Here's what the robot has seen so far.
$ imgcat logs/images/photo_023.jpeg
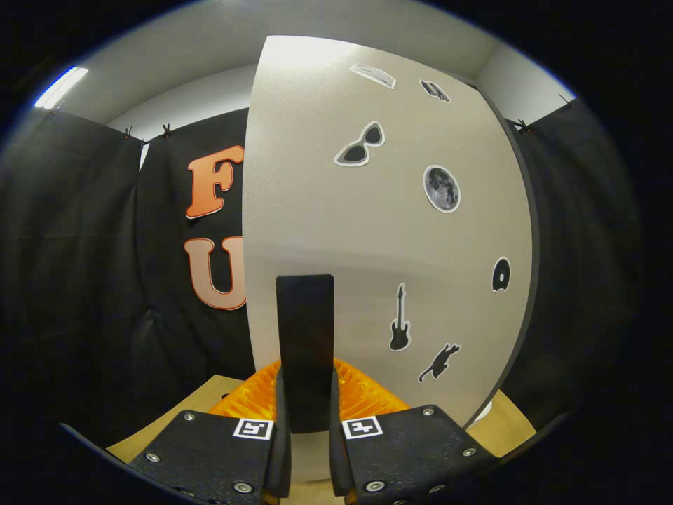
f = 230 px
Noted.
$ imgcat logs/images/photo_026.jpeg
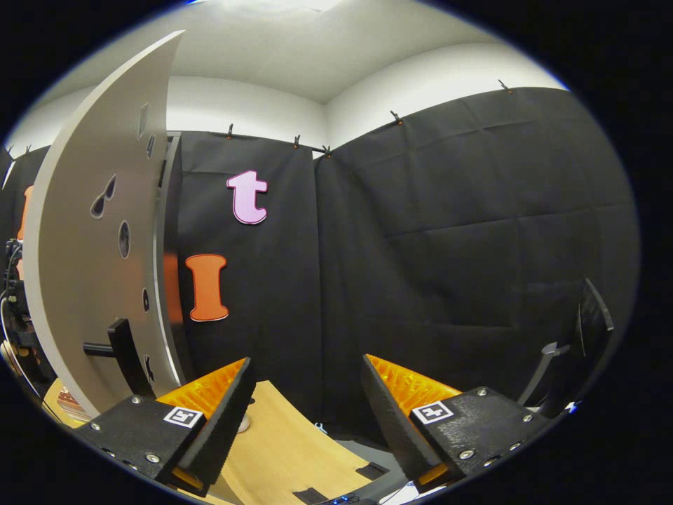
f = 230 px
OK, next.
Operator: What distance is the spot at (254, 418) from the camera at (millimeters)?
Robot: 234
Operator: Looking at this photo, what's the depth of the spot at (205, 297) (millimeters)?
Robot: 337
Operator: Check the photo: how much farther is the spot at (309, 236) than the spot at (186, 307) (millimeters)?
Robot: 176
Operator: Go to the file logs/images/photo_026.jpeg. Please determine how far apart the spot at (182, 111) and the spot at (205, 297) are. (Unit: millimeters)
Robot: 588
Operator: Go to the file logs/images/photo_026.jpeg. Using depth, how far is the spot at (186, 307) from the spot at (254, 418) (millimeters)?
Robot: 244
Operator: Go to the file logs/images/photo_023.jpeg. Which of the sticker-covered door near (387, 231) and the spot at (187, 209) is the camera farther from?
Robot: spot at (187, 209)
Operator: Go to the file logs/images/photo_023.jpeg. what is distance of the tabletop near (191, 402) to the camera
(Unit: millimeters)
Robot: 503
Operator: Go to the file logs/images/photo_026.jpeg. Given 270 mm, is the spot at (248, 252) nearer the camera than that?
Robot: No.
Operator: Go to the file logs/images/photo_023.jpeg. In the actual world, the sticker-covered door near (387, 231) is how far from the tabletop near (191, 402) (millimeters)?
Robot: 893
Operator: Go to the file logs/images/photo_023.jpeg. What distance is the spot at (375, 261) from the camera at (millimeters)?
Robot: 190
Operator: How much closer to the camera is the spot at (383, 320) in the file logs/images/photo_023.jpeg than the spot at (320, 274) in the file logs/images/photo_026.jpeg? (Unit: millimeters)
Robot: 322
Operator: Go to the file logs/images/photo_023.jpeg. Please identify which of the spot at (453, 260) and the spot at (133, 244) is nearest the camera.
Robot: spot at (453, 260)
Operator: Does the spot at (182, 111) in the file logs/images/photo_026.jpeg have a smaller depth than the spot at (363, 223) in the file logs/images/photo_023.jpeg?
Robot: No.
